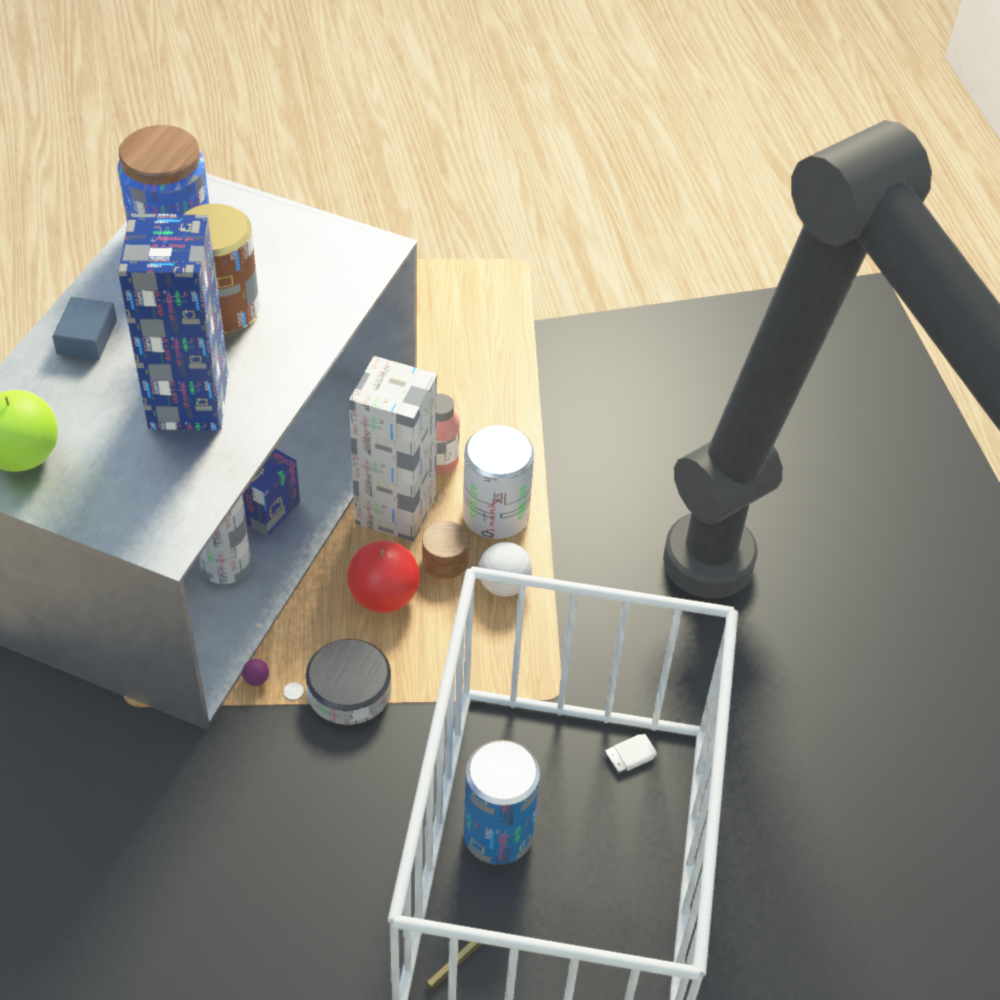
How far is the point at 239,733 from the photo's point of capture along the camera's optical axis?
1624 mm

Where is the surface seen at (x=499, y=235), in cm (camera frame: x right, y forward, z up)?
(-0.1, 340.0, 54.7)

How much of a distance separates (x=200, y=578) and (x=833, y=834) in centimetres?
69.6

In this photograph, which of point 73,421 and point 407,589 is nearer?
point 73,421

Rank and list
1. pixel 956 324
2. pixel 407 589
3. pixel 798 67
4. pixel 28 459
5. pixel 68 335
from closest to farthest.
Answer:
pixel 956 324, pixel 28 459, pixel 68 335, pixel 407 589, pixel 798 67

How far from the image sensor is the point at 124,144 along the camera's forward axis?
162.8cm

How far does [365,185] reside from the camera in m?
3.484

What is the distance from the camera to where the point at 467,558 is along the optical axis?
1.753 meters

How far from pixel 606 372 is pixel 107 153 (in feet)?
6.328

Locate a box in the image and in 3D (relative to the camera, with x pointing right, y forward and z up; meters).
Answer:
(175, 320), at (-0.283, 1.435, 0.157)

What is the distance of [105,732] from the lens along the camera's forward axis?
5.313 ft

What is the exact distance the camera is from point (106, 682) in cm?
164.0

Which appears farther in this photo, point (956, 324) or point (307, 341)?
point (307, 341)

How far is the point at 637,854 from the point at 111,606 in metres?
0.545

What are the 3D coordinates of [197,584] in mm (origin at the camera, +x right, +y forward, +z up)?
(-318, 1729, -89)

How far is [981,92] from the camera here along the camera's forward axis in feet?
12.160

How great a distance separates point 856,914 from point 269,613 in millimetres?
655

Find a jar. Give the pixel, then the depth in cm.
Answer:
[161, 171], 160.4 cm

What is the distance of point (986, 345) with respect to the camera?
4.044 feet
